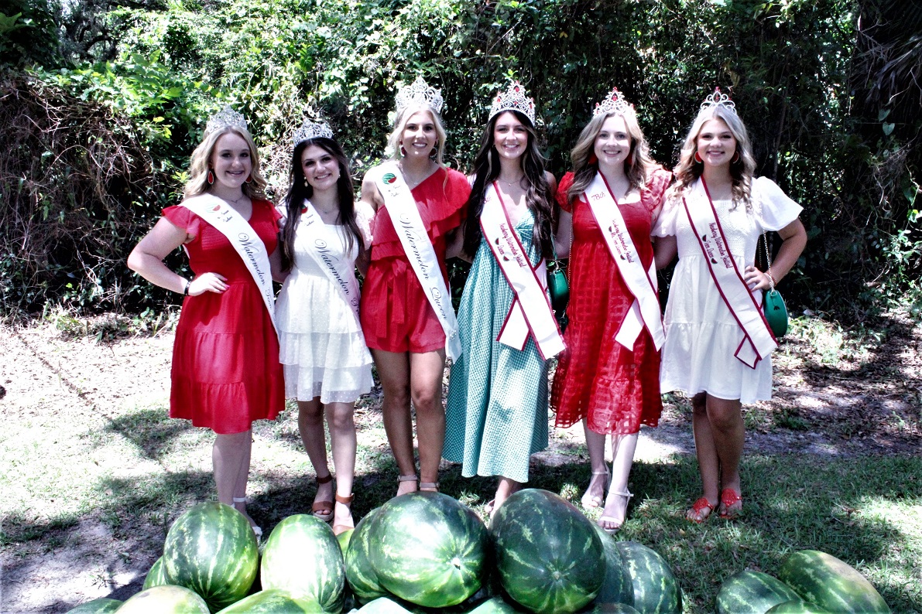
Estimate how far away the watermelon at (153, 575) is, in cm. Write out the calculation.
Endpoints: (160, 556), (160, 585)
Actual size: about 6.4 cm
Apparent size = 585 - 556 = 29 px
Focal length: about 740 px
Depth = focal length * actual size / apparent size = 740 * 6.4 / 29 = 163.3 cm
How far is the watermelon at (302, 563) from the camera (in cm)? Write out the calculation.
Endpoints: (324, 522), (324, 611)
Actual size: about 19.1 cm
Apparent size = 611 - 522 = 89 px
Depth = focal length * actual size / apparent size = 740 * 19.1 / 89 = 158.8 cm
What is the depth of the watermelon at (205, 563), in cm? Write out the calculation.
Endpoints: (210, 501), (210, 611)
Actual size: about 23.9 cm
Apparent size = 611 - 501 = 110 px
Depth = focal length * actual size / apparent size = 740 * 23.9 / 110 = 160.8 cm
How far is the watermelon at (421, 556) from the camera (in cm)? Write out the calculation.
Endpoints: (368, 549), (489, 549)
Actual size: about 24.4 cm
Apparent size = 489 - 368 = 121 px
Depth = focal length * actual size / apparent size = 740 * 24.4 / 121 = 149.2 cm
